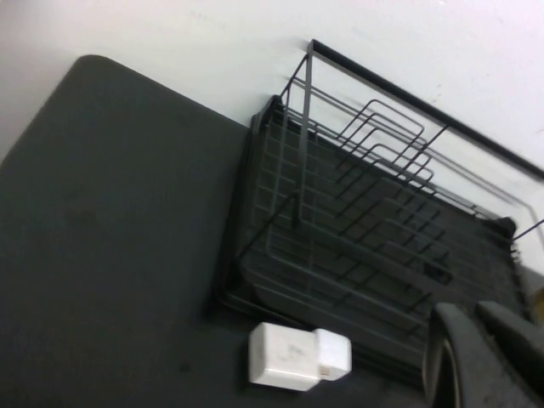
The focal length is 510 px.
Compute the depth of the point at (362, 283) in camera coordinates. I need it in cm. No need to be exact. 59
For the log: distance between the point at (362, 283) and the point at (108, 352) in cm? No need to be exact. 30
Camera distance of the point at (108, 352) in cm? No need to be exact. 41
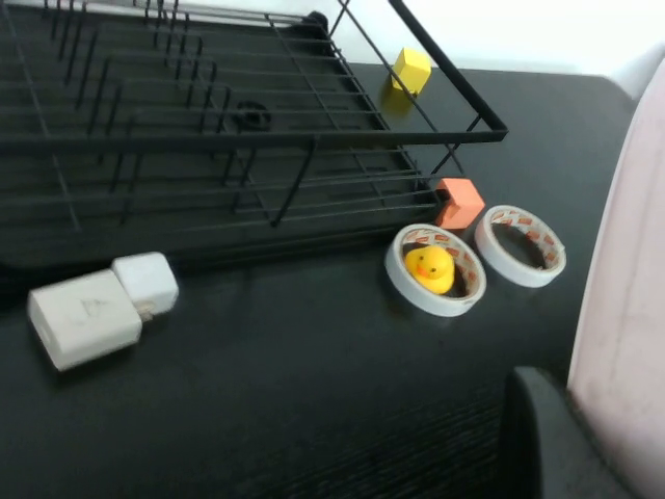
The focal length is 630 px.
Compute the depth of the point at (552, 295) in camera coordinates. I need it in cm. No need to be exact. 64
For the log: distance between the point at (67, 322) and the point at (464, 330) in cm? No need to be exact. 33
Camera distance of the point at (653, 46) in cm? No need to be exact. 110
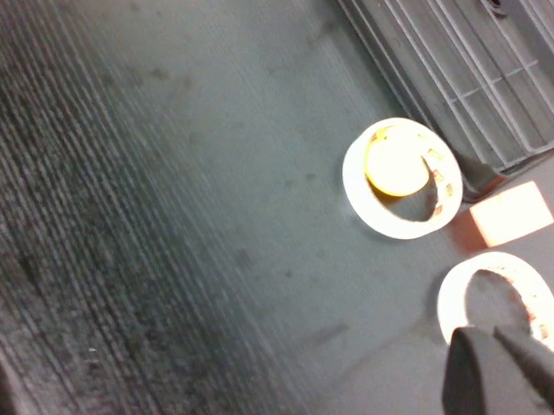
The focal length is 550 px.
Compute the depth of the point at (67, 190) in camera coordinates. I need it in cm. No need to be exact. 34
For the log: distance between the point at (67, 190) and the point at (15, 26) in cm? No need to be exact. 11
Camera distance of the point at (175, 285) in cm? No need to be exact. 34
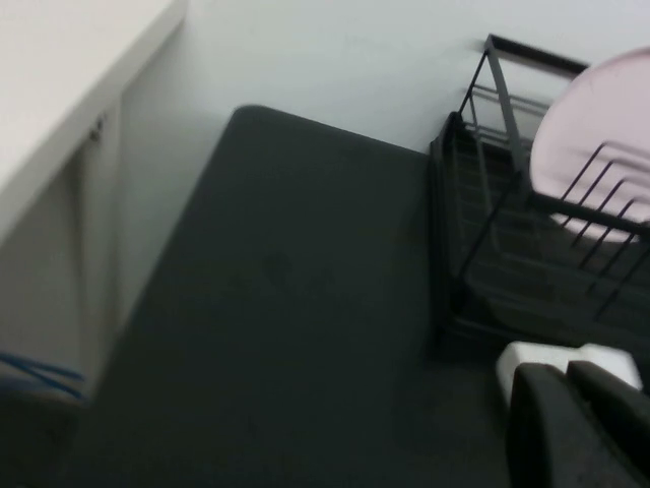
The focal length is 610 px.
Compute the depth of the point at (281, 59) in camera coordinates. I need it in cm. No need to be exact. 73
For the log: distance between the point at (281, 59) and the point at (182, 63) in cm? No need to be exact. 12
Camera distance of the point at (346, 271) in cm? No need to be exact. 52
